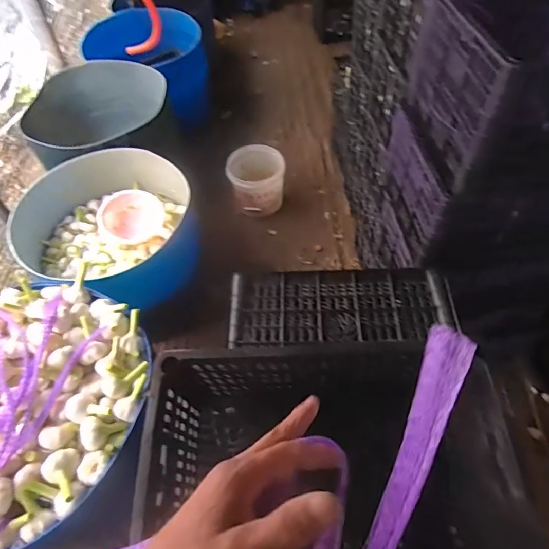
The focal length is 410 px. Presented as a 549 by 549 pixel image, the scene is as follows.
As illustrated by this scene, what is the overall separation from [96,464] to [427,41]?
3.283 feet

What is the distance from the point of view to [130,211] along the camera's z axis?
1562 millimetres

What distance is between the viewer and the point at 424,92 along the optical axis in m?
0.75

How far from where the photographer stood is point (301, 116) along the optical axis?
2348mm

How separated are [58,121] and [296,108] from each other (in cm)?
126.8

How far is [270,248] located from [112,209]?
25.76 inches

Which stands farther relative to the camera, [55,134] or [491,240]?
[55,134]

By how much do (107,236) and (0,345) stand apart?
26.66 inches

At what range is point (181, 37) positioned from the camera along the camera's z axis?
82.65 inches

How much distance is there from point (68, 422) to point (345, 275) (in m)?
0.65

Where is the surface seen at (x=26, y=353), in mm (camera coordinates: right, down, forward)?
(-560, 179, 924)

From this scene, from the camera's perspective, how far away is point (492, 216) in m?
0.81

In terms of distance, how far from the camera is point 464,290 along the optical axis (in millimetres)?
908

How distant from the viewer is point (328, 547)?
302 millimetres

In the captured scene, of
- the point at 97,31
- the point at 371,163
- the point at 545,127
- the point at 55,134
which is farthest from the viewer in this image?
the point at 97,31

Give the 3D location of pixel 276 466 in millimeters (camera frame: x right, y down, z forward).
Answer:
(2, 131, 278)

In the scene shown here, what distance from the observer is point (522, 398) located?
1361 millimetres

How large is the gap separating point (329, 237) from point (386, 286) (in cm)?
103.3

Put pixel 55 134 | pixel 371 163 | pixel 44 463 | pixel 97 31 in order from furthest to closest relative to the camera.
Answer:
pixel 97 31
pixel 55 134
pixel 371 163
pixel 44 463

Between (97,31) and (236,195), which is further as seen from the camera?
(97,31)

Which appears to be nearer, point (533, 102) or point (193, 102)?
point (533, 102)

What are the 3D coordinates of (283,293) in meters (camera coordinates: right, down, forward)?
(0.018, 0.038, 0.836)

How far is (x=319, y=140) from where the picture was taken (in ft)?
7.27
